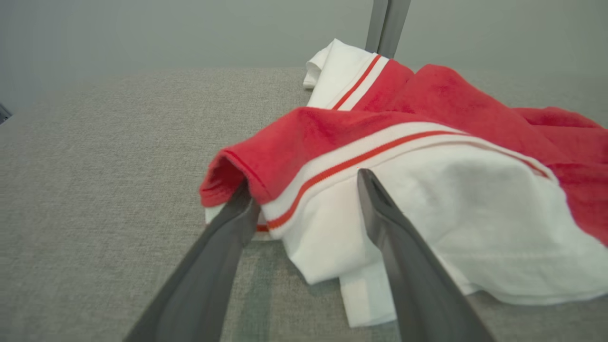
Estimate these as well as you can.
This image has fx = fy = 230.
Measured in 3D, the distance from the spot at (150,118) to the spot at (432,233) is 9.1 inches.
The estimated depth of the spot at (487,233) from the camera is 4.0 inches.
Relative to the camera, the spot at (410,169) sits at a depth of 4.0 inches.
